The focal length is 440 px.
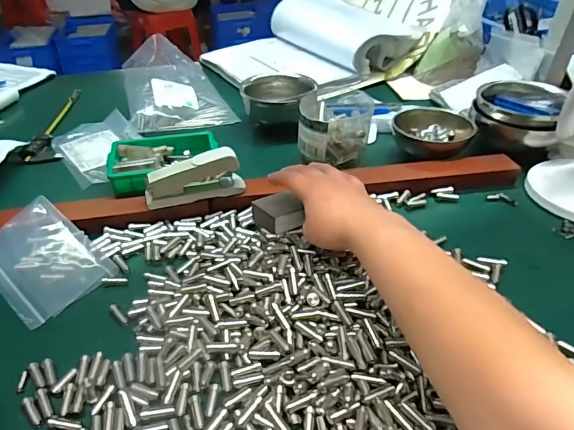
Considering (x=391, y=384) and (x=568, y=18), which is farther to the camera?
(x=568, y=18)

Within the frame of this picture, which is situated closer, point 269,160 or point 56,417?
point 56,417

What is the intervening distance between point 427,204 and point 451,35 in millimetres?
434

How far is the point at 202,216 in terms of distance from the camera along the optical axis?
0.551 metres

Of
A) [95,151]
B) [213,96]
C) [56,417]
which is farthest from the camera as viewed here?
[213,96]

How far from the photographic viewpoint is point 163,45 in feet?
2.851

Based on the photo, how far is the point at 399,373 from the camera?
37.7 centimetres

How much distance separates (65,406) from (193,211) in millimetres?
272

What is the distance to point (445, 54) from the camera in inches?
35.15

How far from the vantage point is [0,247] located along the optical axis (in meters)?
0.475

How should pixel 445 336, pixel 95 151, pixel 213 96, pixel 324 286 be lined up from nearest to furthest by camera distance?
pixel 445 336 < pixel 324 286 < pixel 95 151 < pixel 213 96

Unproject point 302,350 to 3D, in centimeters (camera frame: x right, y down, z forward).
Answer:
(1.1, 11.7, 38.3)

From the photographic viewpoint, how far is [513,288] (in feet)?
1.730

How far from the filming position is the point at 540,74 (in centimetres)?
75.0

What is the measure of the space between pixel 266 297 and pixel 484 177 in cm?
37.8

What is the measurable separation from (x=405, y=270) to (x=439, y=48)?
0.712 metres

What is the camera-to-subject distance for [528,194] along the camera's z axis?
623 millimetres

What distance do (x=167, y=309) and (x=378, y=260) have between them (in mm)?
201

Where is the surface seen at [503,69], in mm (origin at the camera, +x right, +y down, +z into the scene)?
(360, -246, 814)

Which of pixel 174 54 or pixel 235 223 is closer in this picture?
pixel 235 223

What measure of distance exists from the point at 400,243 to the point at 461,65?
0.672 metres

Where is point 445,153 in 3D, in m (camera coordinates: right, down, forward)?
(0.223, -0.088, 0.681)

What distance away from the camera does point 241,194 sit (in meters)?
0.559
